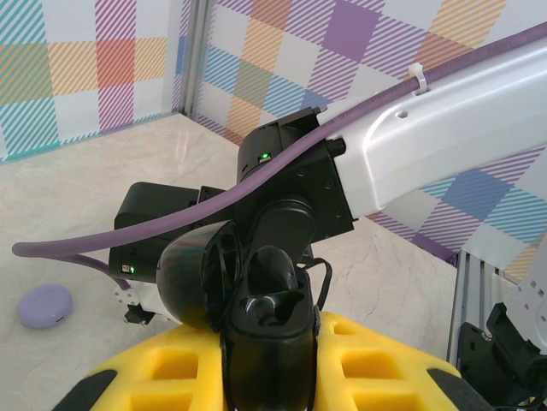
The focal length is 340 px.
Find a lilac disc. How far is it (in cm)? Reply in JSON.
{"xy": [46, 304], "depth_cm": 35.5}
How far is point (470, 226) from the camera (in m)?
0.67
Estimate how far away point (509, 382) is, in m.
0.38
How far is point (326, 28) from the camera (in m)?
0.66
